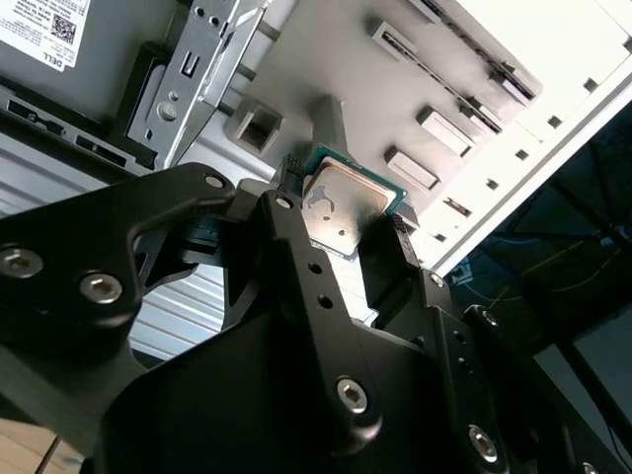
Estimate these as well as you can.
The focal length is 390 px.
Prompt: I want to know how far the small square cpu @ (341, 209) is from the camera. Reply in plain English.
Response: The small square cpu @ (341, 209) sits 5.7 inches from the camera.

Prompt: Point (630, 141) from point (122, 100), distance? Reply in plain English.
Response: Measured point to point, point (630, 141) and point (122, 100) are 61.0 inches apart.

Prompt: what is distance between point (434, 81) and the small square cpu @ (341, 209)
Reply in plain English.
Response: A string stretched from point (434, 81) to the small square cpu @ (341, 209) would measure 10.0 inches.

